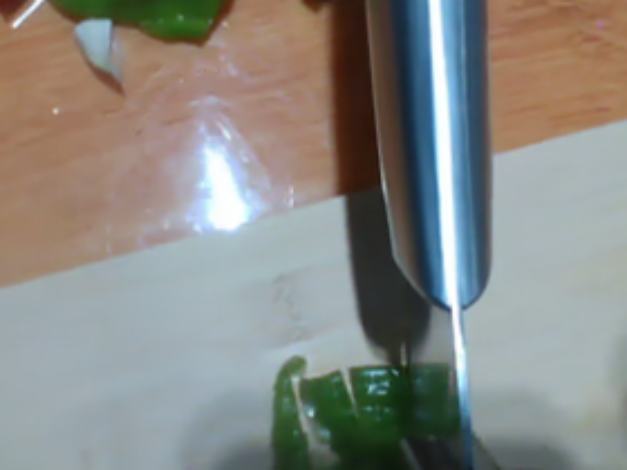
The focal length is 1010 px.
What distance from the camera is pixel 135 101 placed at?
0.30 meters

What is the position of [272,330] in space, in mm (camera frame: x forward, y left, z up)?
(276, 11, -26)

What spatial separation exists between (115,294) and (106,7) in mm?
83

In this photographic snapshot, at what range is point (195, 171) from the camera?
296 millimetres

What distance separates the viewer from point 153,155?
0.969ft

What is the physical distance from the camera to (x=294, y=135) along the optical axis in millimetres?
299

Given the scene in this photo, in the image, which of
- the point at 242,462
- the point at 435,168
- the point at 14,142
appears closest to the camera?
the point at 435,168

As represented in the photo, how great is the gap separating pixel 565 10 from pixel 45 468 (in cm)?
20.1

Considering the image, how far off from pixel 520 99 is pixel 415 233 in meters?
0.13

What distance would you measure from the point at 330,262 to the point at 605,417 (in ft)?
0.28

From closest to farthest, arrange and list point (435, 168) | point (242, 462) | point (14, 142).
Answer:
point (435, 168), point (242, 462), point (14, 142)

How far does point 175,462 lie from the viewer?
0.27 meters

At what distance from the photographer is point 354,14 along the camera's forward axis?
0.998 feet

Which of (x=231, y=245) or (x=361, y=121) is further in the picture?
(x=361, y=121)

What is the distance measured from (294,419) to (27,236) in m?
0.09

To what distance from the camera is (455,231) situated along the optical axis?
189 mm

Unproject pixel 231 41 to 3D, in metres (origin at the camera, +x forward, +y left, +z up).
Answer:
(0.300, 0.024, 0.058)

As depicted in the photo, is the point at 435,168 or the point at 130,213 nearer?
the point at 435,168

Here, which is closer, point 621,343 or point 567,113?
point 621,343

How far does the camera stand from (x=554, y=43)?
30.8 centimetres

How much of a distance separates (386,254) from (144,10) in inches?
3.91

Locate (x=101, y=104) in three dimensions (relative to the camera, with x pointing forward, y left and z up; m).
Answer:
(0.296, 0.062, 0.039)

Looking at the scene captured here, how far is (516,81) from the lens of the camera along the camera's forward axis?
1.003ft
